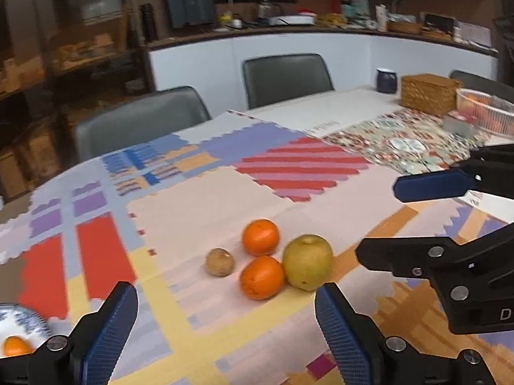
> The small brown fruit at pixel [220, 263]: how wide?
2.9 cm
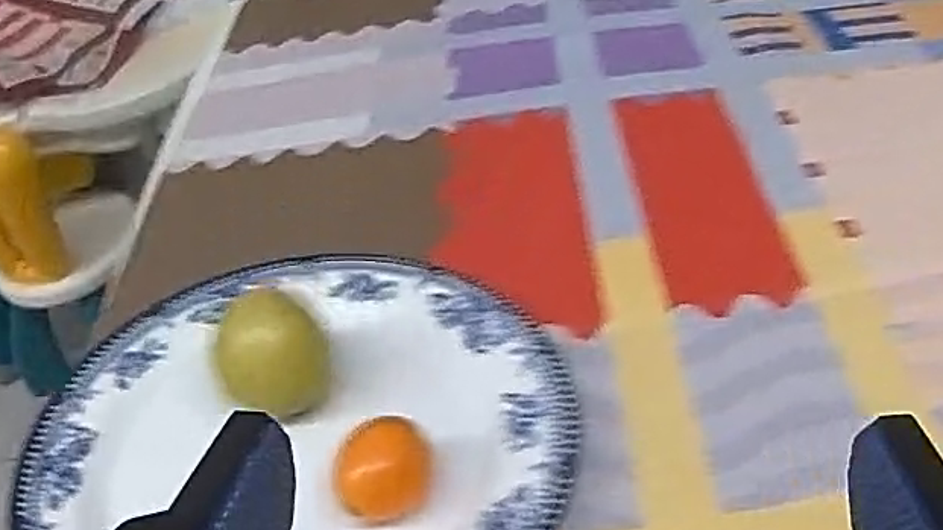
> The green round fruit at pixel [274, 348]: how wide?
4.7 cm
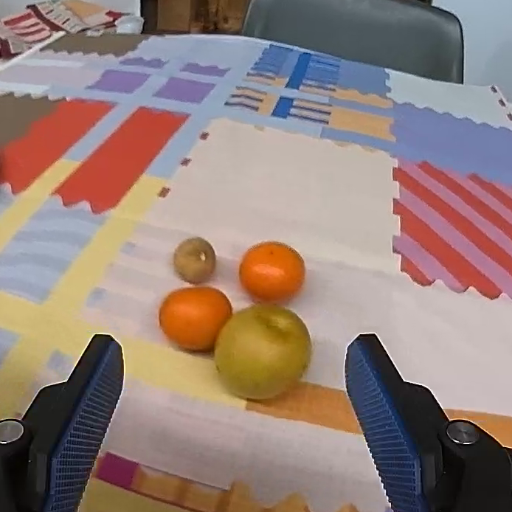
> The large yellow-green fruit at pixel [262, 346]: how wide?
4.6 cm
